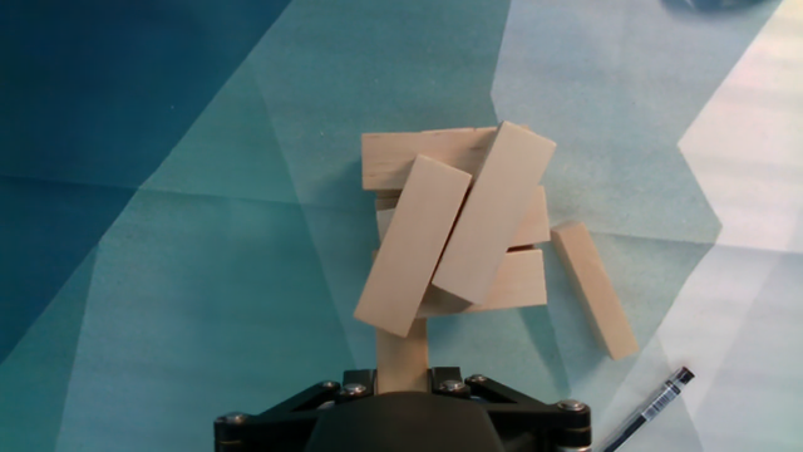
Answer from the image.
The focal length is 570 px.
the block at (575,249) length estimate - 7.8 centimetres.
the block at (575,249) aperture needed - 1.8 centimetres.
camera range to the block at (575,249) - 30.3 centimetres.
